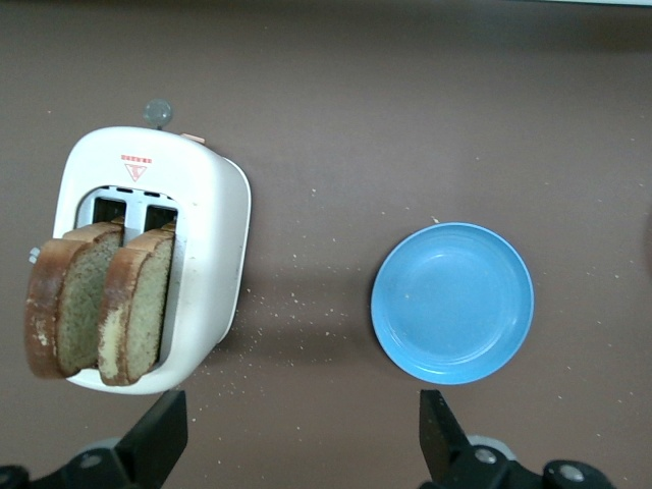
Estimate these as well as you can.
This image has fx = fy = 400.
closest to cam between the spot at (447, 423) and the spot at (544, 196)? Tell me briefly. Going with the spot at (447, 423).
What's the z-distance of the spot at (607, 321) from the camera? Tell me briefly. 514 mm.
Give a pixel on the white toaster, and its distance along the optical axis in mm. (216, 219), 328 mm
